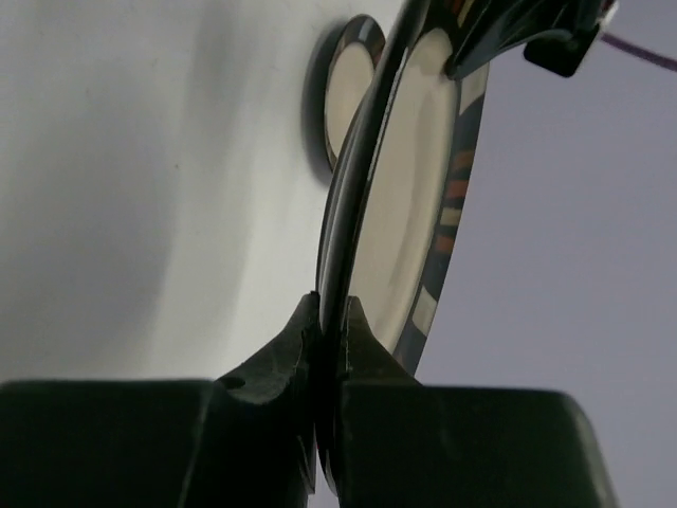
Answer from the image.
Along the camera's viewing axis, the spot at pixel (643, 187) is 58cm out.
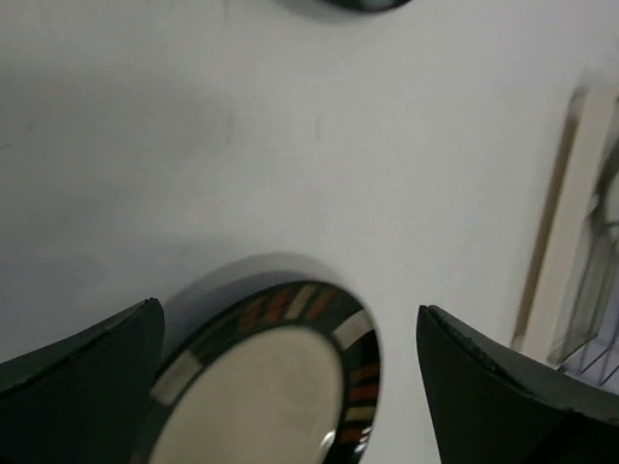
Along the camera's viewing axis, the spot at pixel (267, 118) is 26cm out.
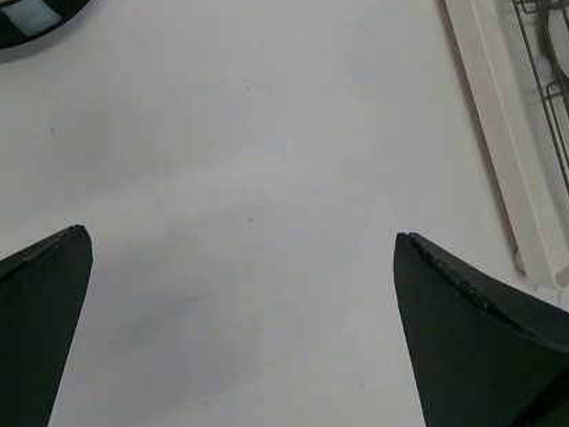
Along the camera's viewing axis, the spot at pixel (99, 54) is 39cm out.
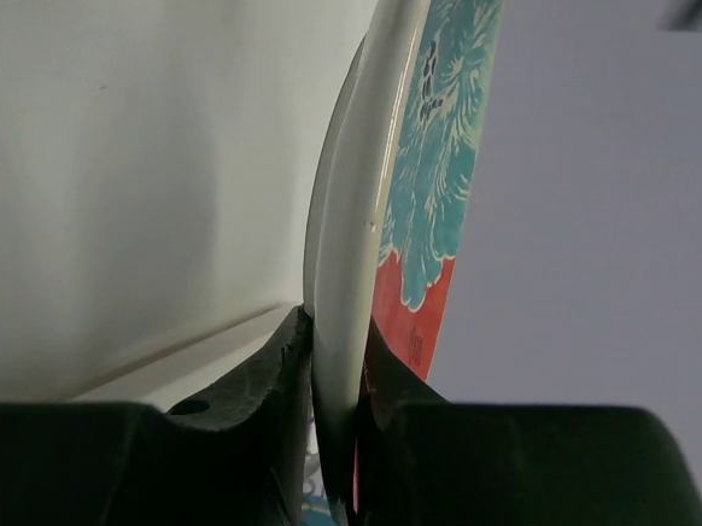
Along the camera's viewing axis, the spot at pixel (592, 86) is 49cm out.
